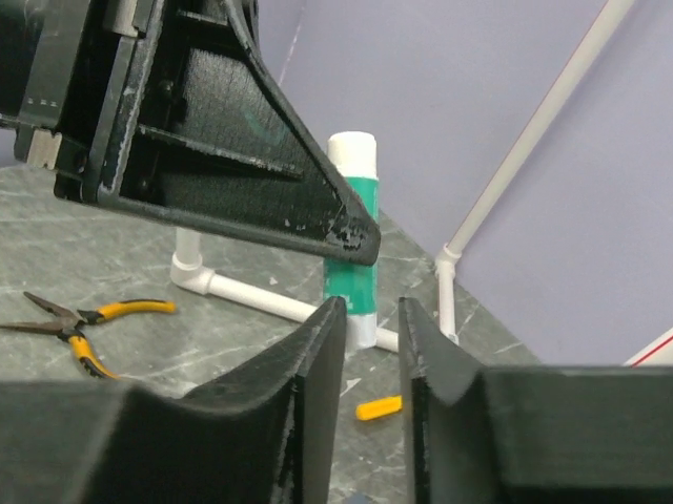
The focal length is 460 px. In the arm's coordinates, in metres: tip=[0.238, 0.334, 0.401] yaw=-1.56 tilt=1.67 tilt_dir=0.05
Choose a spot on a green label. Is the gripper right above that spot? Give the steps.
Green label: at (352, 280)
Going straight down, the gripper lands at: (363, 323)
Gap right in the image: about -0.007 m
Gap up in the image: about 0.010 m
Image right, in the arm's axes = (cos(yaw), sin(yaw)) = (cos(-1.56), sin(-1.56)) = (0.011, -1.000)
Image up, in the arm's axes = (-sin(yaw), cos(yaw)) = (1.000, 0.011)
Move = gap right * image right + gap up * image up = -0.007 * (0.011, -1.000) + 0.010 * (1.000, 0.011) = (0.010, 0.007) m
New position = tip + move = (0.238, 0.334) + (0.010, 0.007) = (0.248, 0.341) m
Distance to move = sqrt(0.010^2 + 0.007^2) = 0.012 m
Lined up (within 0.02 m)? 0.012 < 0.02, so yes
